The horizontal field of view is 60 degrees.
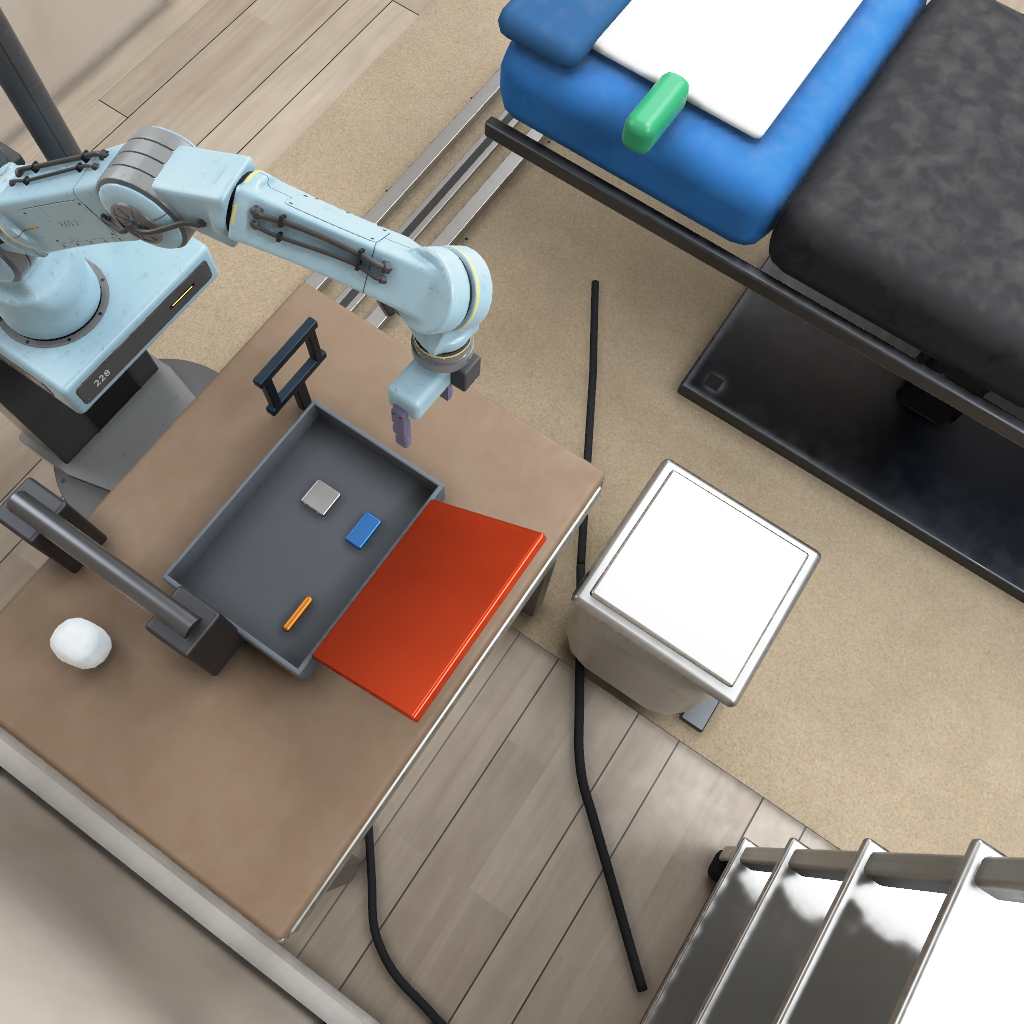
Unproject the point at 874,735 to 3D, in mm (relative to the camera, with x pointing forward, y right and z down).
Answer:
(2053, 833, 514)

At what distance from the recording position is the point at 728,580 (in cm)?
162.5

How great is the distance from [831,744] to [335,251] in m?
1.669

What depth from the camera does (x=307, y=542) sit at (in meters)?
1.309

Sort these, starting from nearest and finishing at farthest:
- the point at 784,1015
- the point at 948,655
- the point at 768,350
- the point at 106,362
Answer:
the point at 784,1015
the point at 106,362
the point at 948,655
the point at 768,350

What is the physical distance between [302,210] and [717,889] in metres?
1.468

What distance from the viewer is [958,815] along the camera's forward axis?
78.82 inches

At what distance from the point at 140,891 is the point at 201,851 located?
0.726 metres

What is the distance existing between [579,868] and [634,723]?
0.337 m

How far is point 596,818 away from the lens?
6.412 ft

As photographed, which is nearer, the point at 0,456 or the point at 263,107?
the point at 0,456

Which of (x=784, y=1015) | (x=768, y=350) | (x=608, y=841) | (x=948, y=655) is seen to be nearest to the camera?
(x=784, y=1015)

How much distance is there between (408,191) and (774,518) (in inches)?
52.54

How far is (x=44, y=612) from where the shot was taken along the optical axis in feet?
4.166

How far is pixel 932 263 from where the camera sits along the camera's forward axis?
1576 mm

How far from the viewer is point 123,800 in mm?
1190

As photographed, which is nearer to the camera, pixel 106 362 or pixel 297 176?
pixel 106 362

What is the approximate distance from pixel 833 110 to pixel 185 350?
5.287ft

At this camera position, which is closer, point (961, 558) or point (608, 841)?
point (608, 841)

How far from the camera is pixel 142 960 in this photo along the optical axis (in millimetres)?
1423

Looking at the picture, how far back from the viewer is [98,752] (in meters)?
1.209

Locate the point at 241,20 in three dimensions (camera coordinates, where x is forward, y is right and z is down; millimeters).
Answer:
(2704, -819, -1488)

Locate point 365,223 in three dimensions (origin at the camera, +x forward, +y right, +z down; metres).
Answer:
(0.908, -0.149, -0.293)
